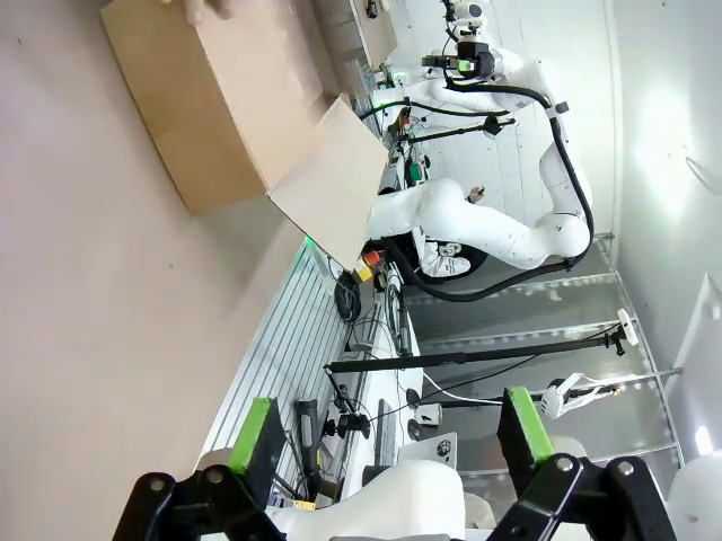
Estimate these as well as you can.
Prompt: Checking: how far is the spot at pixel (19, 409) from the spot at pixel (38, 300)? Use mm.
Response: 94

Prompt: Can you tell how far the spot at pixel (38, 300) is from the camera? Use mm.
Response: 275

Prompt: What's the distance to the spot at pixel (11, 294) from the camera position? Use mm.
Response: 246

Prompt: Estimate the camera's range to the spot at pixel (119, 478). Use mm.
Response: 324

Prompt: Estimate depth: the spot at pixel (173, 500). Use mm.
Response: 93

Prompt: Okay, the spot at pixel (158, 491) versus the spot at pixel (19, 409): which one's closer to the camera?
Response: spot at pixel (158, 491)

